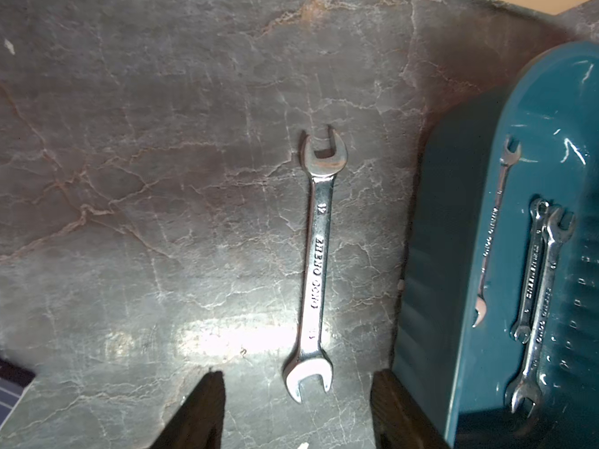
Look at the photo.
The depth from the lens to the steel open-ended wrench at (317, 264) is 17.7 centimeters.
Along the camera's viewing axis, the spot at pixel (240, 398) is 18.0 centimeters out.
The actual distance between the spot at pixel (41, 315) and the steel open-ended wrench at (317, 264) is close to 14.1 centimeters.
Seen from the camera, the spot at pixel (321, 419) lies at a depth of 19.6 centimeters.
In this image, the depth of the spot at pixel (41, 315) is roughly 14.7 centimeters.
